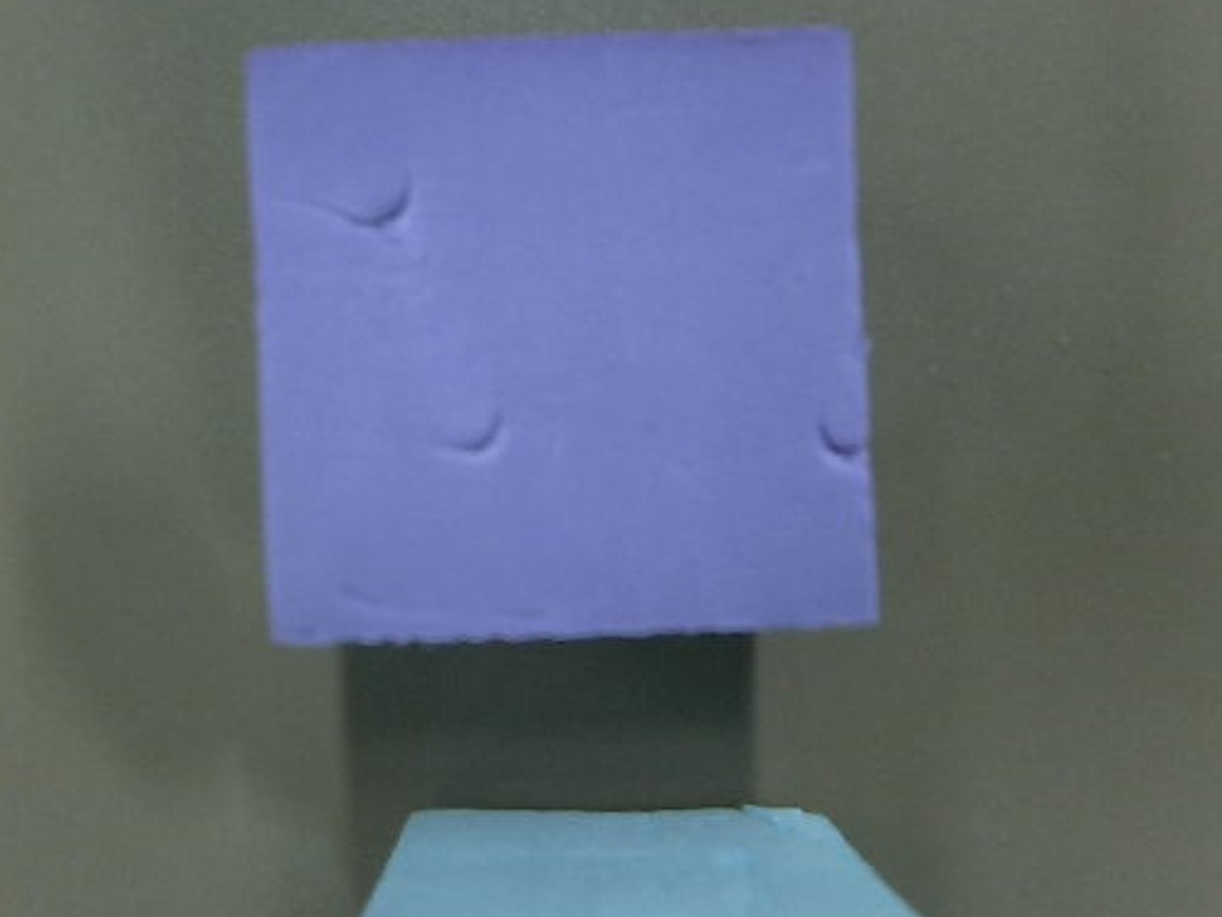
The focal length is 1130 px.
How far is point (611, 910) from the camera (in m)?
0.131
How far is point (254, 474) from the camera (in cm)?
17.4
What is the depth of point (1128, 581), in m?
0.173
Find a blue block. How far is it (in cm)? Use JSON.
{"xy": [706, 884], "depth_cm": 14.0}
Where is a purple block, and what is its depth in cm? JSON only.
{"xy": [564, 352], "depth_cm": 11.2}
